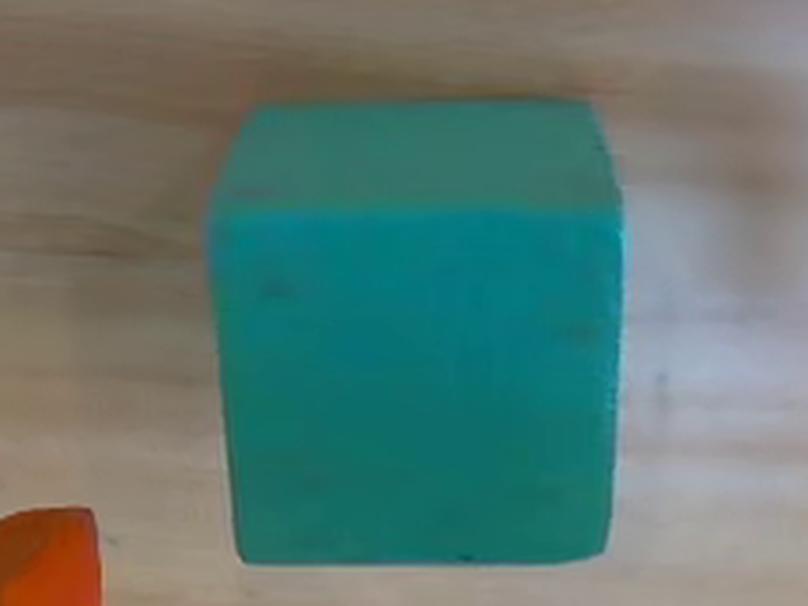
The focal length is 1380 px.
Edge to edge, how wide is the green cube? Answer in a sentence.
A gripper closing on the green cube needs an opening of about 4.0 centimeters.
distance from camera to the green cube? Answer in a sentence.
The distance from the camera to the green cube is 13.6 centimeters.
